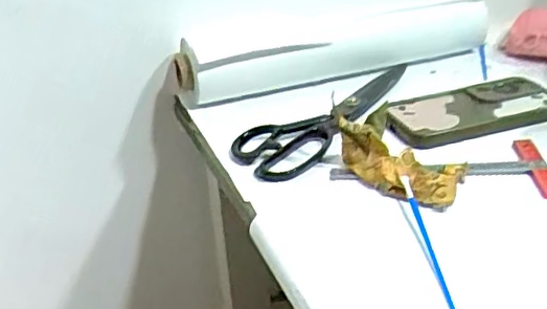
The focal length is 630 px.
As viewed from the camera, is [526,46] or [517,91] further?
[526,46]

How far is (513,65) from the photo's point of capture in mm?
690

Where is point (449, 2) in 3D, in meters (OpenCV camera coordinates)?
(0.188, -0.162, 0.672)

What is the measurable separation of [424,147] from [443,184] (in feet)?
0.219

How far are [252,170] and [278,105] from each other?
0.558ft

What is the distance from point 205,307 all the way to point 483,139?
0.440 m

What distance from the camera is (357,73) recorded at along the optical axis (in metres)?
0.684

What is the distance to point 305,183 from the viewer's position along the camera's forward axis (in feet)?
1.658

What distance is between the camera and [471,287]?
0.483m

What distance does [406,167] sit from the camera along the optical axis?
1.562ft

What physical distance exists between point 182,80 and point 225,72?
5.5 centimetres

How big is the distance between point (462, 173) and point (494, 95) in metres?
0.139

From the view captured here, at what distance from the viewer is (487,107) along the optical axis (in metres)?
0.566

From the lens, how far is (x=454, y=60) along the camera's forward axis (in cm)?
73.1

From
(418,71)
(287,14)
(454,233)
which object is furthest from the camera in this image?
(418,71)

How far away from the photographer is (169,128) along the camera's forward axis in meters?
0.700

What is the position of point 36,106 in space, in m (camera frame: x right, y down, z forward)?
(-0.232, -0.047, 0.621)

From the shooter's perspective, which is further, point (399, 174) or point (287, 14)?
point (287, 14)

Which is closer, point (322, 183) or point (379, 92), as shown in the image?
point (322, 183)

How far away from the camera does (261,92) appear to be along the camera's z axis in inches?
25.89

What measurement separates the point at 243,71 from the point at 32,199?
280 mm

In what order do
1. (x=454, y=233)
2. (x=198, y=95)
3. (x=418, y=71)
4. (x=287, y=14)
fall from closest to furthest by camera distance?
(x=454, y=233), (x=287, y=14), (x=198, y=95), (x=418, y=71)

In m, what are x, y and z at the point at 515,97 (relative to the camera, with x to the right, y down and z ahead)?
(0.221, -0.052, 0.574)
